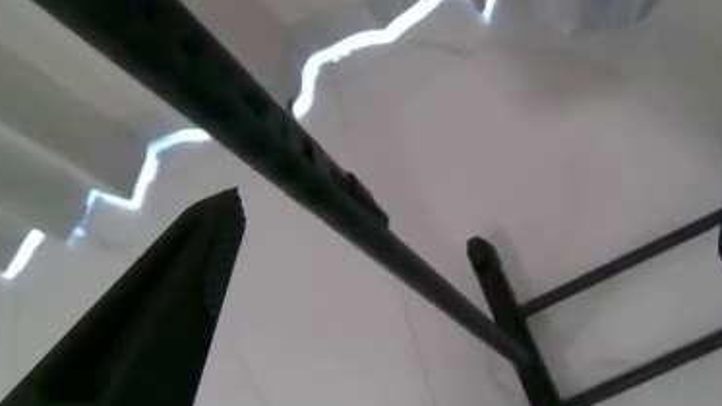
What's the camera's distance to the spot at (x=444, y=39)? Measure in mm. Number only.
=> 1173
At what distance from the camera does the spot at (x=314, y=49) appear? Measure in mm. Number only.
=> 1279
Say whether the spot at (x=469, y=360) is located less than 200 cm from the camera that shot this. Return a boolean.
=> true
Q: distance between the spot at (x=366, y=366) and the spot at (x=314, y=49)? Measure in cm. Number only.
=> 65
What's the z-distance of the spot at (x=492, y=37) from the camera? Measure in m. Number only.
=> 1.12
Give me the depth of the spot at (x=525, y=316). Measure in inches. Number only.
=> 34
